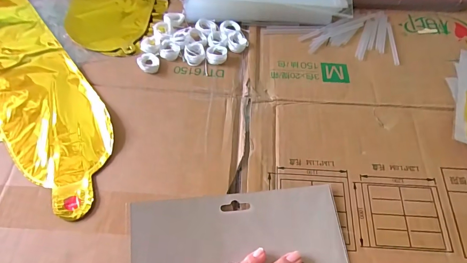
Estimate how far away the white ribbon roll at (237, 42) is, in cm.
42.9
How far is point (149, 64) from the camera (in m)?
0.40
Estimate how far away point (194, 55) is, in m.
0.41
